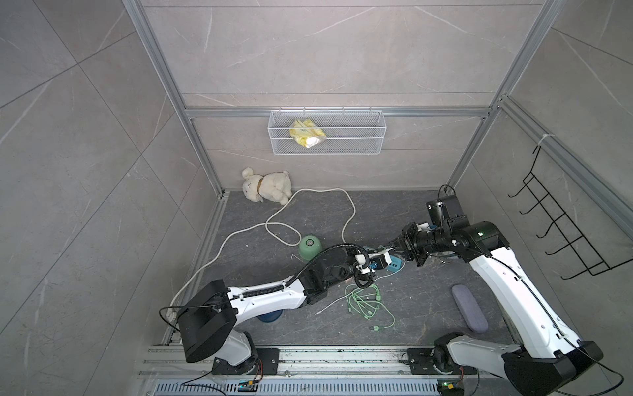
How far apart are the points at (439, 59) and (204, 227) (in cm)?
118.0
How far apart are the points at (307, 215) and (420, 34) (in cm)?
79.1
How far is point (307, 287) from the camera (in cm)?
57.8
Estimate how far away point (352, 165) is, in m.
1.170
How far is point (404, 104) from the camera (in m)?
0.929
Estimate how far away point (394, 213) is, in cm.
114.0
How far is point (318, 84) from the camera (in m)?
0.868
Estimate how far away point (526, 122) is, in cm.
77.4
